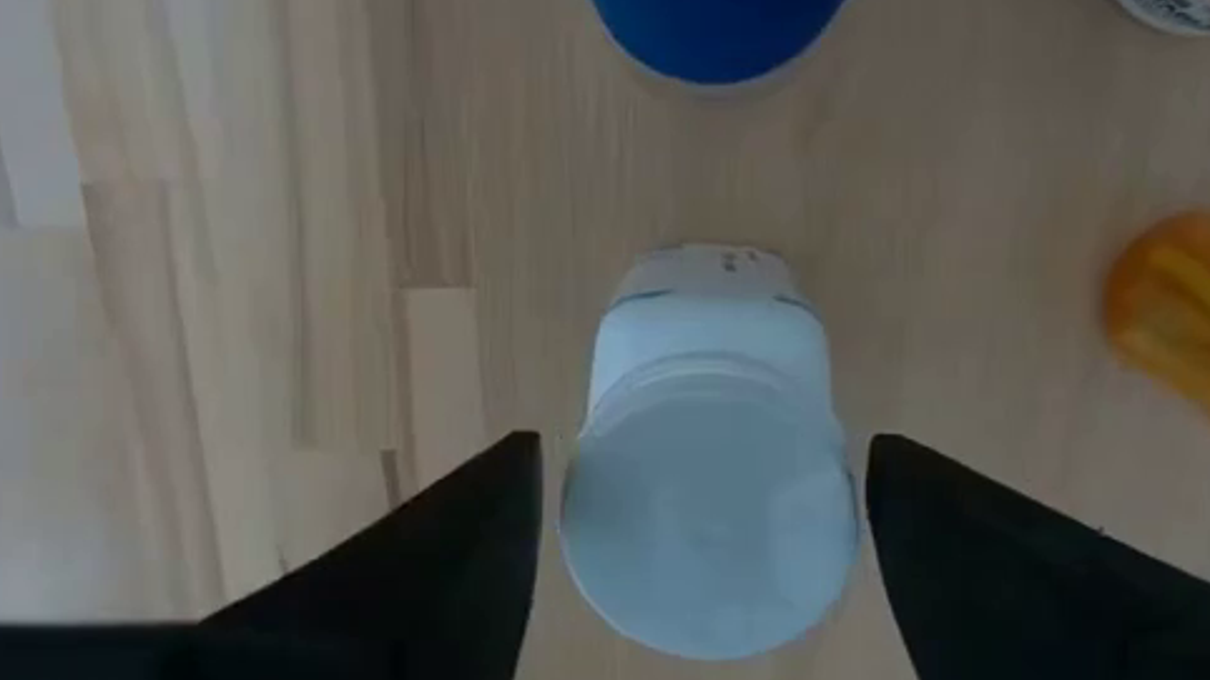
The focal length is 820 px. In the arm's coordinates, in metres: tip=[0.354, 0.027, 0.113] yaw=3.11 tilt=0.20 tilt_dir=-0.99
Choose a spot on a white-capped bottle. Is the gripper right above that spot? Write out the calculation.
White-capped bottle: at (711, 488)
Going straight down, the gripper lands at: (721, 478)
Offset right in the image ≈ 0.000 m
Offset up in the image ≈ 0.002 m
Image right, in the arm's axes = (cos(yaw), sin(yaw)) = (cos(3.11), sin(3.11)) = (-1.000, 0.032)
Image up, in the arm's axes = (-sin(yaw), cos(yaw)) = (-0.032, -1.000)
Move = offset right · image right + offset up · image up = 0.000 · (-1.000, 0.032) + 0.002 · (-0.032, -1.000) = (0.000, -0.002) m
Target = tip + move = (0.354, 0.027) + (0.000, -0.002) = (0.354, 0.025) m
Distance to move = √(0.000² + (-0.002)²) = 0.002 m
Lined up (within 0.02 m)? 0.002 < 0.02, so yes
